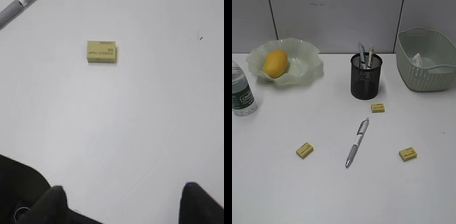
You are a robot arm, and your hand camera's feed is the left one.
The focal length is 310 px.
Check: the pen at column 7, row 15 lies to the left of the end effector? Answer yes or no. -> Yes.
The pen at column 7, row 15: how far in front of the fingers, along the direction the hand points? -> Roughly 29.4 cm.
